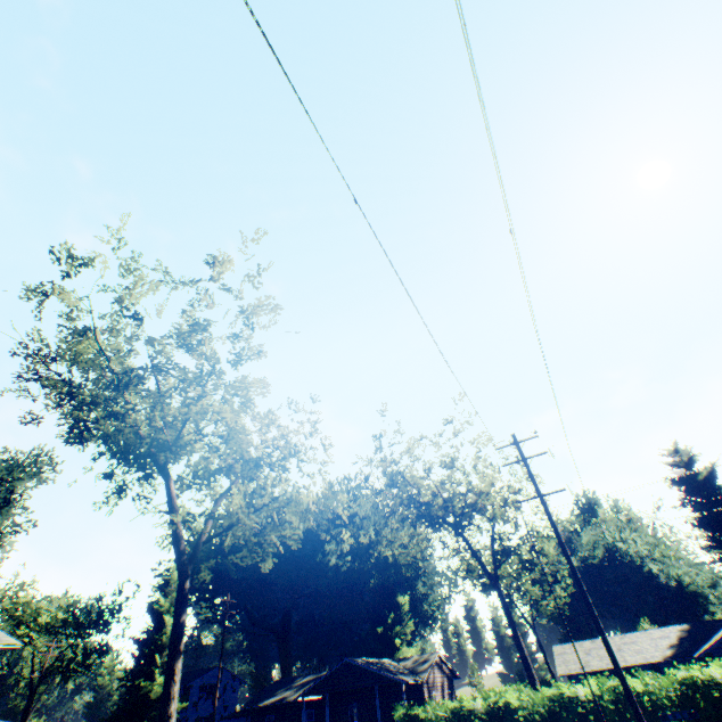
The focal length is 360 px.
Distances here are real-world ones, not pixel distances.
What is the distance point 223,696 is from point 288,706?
2713 cm

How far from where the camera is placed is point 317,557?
5850cm

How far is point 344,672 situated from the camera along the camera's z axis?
33.4m

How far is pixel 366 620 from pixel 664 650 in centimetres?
3949

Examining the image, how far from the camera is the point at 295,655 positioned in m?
67.4

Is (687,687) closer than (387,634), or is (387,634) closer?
(687,687)

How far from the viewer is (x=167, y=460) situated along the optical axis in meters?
16.7

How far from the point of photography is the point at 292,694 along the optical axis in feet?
127

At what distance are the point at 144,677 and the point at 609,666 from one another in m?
46.1

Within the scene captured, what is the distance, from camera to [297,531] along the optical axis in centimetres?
2000

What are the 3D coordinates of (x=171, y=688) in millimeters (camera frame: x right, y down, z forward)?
(-6757, 11714, 12904)

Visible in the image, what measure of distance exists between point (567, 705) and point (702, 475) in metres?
38.8

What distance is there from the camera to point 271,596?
54694 millimetres

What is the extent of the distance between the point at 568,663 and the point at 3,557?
2054 inches

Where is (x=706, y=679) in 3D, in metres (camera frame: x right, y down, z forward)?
(18.58, 17.19, 19.48)

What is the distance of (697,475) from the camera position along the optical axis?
149 ft

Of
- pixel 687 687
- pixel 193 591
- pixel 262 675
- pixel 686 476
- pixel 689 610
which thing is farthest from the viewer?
pixel 262 675

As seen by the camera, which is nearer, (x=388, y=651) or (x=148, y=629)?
(x=148, y=629)

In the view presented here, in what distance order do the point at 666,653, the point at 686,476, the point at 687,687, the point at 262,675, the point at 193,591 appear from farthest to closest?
1. the point at 262,675
2. the point at 193,591
3. the point at 686,476
4. the point at 666,653
5. the point at 687,687

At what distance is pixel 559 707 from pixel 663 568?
43.2 metres

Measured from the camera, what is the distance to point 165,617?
42.2 m

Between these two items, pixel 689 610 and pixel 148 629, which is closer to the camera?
pixel 148 629

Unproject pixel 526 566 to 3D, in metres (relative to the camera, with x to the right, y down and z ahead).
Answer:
(17.54, 21.91, 38.45)
